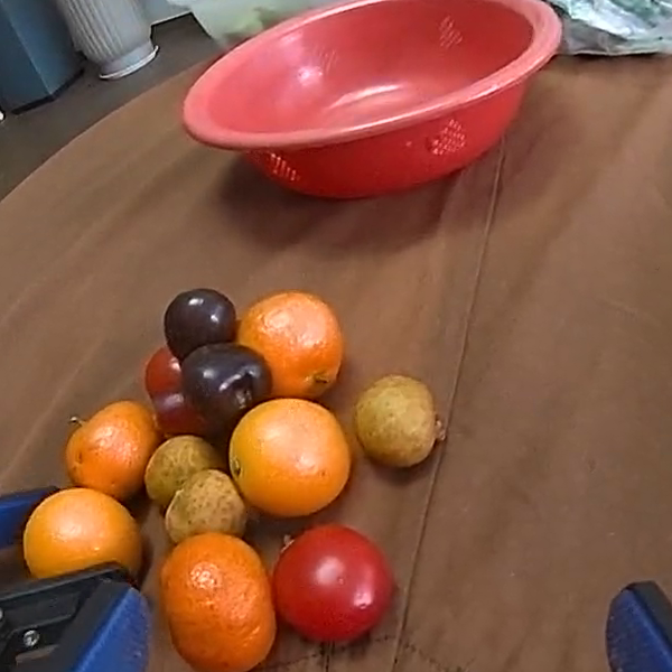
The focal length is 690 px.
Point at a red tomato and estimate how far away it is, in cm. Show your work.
Pixel: (333, 584)
Edge pixels: (283, 550), (381, 621)
Span in pixels = √((381 − 283)² + (621 − 550)²) = 121 px
Actual span ≈ 3.2 cm
Depth = focal length × actual span ÷ span in pixels = 690 × 3.2 ÷ 121 = 18.2 cm
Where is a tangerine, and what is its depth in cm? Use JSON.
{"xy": [217, 617], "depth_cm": 16.4}
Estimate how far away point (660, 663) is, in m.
0.090
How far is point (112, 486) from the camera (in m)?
0.219
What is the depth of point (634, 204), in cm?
27.0
